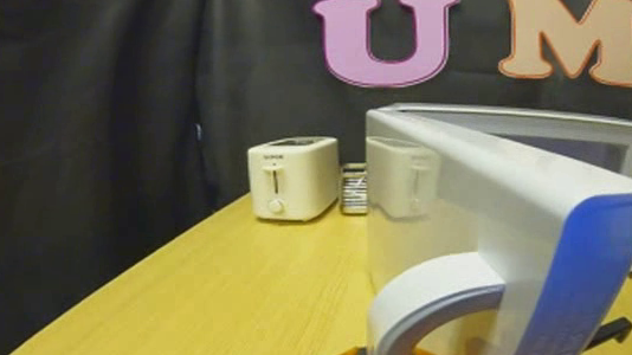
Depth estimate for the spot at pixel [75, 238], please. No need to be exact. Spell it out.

sixty-three centimetres

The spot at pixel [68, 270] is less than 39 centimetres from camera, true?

no

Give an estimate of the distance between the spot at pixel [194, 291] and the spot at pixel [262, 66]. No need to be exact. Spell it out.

sixty centimetres

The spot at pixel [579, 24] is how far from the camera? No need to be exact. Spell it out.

fifty-nine centimetres

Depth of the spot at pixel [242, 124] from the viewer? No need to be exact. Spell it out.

eighty-seven centimetres

